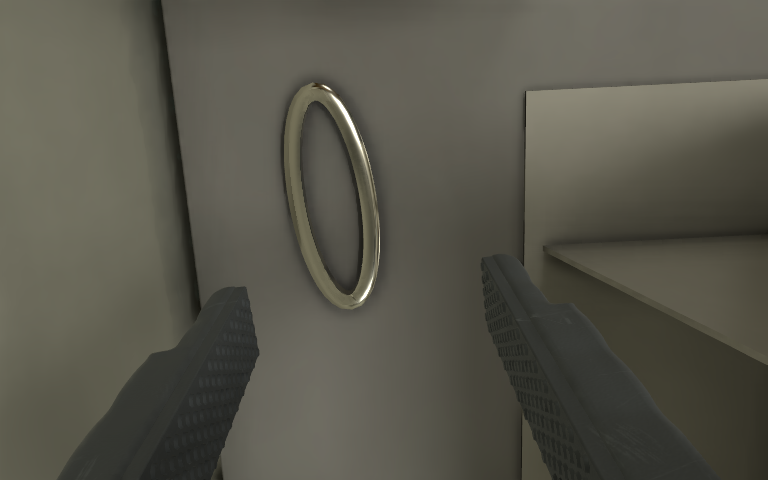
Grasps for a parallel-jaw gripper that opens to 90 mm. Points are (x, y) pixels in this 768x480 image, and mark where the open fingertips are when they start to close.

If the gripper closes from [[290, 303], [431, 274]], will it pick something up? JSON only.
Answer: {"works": false, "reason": "off_balance"}

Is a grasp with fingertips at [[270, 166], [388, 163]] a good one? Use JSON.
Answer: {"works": true}

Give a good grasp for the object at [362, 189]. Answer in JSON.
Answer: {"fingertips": [[270, 205], [397, 191]]}

